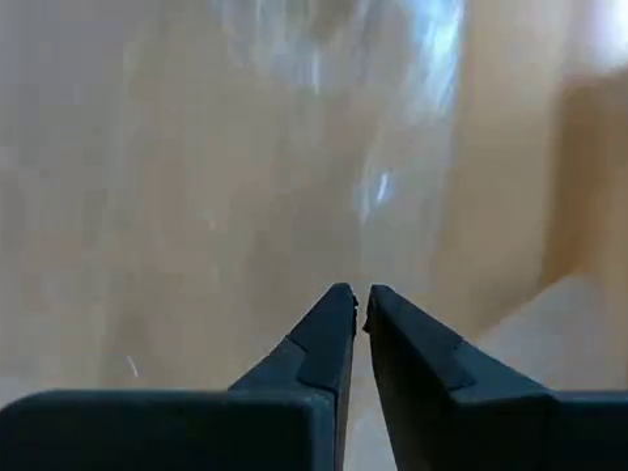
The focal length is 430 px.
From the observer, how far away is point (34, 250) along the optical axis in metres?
0.129

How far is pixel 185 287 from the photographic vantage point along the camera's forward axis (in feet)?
0.454

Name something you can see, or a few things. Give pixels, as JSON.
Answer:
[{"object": "clear shiny plastic sheet", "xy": [305, 144]}]

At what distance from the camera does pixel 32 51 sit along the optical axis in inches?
4.87

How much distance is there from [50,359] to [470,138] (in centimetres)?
15.8

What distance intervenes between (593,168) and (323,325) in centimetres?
14.5

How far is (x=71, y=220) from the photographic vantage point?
0.427 ft

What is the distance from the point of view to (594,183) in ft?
0.540

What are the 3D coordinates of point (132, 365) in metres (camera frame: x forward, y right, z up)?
(0.138, -0.058, -0.042)

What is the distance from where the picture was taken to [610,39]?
159 mm

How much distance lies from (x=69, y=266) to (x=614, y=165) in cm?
20.3

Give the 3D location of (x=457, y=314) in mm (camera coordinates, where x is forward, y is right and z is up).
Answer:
(159, 55, -30)

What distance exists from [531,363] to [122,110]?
0.176 metres

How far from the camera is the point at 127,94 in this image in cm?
13.0

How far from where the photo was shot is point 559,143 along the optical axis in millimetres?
160
